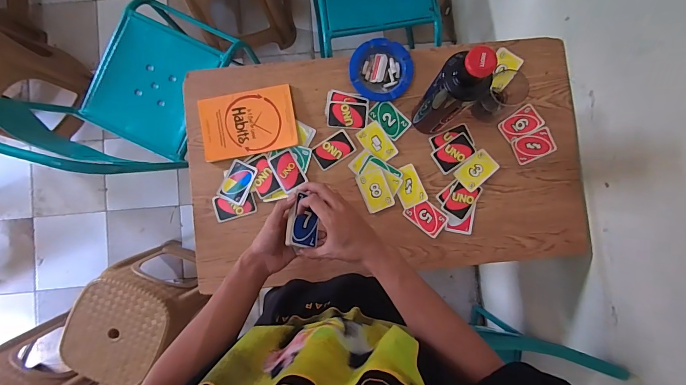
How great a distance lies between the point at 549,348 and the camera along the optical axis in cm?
62.3

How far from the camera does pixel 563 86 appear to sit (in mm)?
717

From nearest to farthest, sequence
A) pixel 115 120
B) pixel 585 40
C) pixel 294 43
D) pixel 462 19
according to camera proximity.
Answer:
pixel 585 40 < pixel 115 120 < pixel 462 19 < pixel 294 43

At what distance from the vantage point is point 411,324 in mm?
458

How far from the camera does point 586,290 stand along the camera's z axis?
2.418ft

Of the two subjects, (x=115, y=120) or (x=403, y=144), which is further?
(x=115, y=120)

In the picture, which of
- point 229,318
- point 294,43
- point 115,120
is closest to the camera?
point 229,318

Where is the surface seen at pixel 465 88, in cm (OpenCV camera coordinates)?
(18.0, -15.3, 50.9)

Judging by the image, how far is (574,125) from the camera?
2.310 ft

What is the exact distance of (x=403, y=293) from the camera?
0.469m

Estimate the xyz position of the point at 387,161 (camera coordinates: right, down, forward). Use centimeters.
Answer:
(9.4, -6.6, 72.0)

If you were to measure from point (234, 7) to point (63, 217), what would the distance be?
3.529ft

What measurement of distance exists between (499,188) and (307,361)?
0.547m

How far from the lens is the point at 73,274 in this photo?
1.357 m

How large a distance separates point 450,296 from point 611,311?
0.687 m

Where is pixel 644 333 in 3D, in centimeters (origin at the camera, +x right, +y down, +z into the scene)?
(51.7, 24.2, 59.1)

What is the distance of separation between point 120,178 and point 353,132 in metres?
1.099

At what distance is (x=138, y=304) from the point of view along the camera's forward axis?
925mm

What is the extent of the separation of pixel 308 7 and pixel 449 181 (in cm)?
111.8

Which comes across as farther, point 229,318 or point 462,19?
point 462,19

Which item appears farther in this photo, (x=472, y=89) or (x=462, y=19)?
(x=462, y=19)

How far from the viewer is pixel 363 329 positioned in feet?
1.453

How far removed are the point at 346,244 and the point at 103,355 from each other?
2.831 feet
